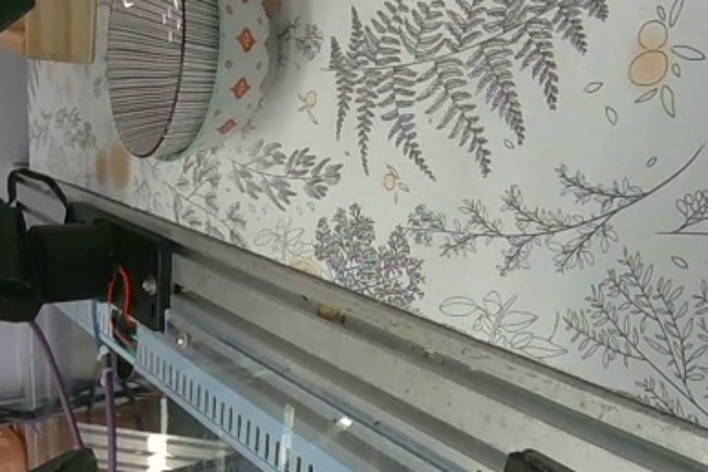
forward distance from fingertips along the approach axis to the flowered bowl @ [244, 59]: 9 inches
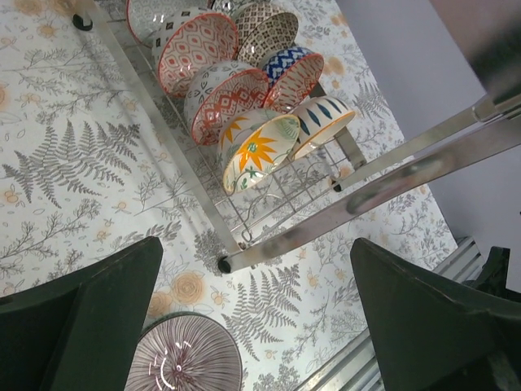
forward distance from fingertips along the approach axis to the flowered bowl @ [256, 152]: 10 inches
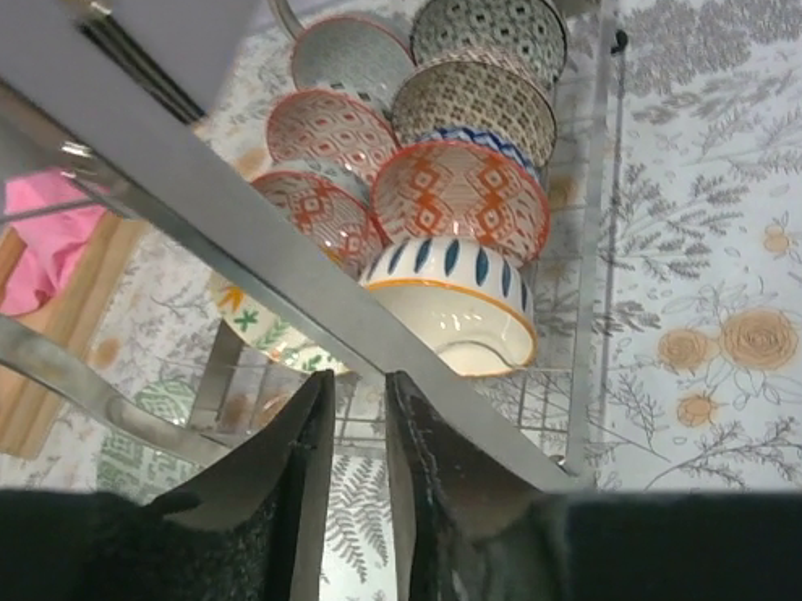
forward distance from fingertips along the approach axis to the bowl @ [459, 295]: 5 inches
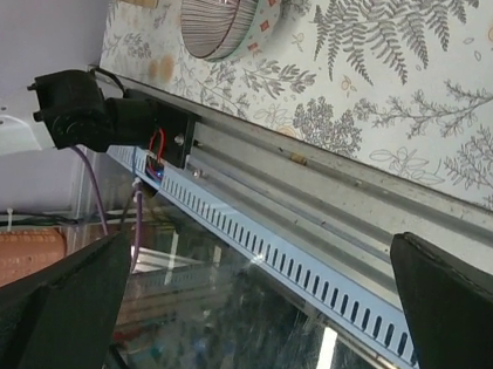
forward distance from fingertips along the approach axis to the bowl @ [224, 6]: 13 inches
